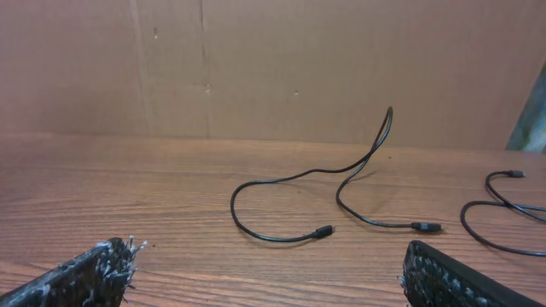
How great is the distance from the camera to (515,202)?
1.417ft

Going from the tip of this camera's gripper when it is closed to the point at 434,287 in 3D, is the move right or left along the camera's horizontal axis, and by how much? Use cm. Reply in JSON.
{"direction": "right", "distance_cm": 4.8}

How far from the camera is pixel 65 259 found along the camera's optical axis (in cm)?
32.0

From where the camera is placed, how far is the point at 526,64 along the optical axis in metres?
0.532

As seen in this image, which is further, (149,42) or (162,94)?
(162,94)

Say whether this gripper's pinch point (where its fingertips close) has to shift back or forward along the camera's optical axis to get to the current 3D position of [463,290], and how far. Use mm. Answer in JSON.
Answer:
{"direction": "back", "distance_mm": 27}

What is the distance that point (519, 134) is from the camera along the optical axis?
0.590 m

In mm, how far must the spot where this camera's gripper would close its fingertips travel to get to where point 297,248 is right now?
261

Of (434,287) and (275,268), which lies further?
(275,268)

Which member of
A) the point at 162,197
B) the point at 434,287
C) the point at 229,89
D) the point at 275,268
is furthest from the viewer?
the point at 229,89

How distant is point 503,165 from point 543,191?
0.305 ft

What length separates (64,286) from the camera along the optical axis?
0.064 metres

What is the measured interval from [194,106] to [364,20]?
391 mm

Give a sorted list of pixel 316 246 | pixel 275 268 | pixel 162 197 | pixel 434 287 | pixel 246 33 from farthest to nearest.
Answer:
pixel 246 33 → pixel 162 197 → pixel 316 246 → pixel 275 268 → pixel 434 287

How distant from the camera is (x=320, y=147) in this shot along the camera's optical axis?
1.988 ft

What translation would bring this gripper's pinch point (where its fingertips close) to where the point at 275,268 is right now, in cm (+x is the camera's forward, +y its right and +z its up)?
(21.8, 0.5, -9.7)

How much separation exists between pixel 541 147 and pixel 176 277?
2.520 feet

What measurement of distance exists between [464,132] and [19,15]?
0.968m

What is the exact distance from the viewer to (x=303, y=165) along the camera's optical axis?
0.532 m

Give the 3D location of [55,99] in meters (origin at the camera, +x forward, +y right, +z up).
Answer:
(0.633, -0.498, 0.122)

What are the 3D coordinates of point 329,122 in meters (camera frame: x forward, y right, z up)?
(0.612, 0.131, 0.065)

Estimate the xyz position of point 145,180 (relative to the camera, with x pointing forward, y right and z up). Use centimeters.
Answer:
(47.8, -21.7, -4.9)

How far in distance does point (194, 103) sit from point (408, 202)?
0.467 meters

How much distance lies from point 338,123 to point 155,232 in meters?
0.425

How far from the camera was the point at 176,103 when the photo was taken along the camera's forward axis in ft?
2.031

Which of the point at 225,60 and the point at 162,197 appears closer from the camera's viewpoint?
the point at 162,197

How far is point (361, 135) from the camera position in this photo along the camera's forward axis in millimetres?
619
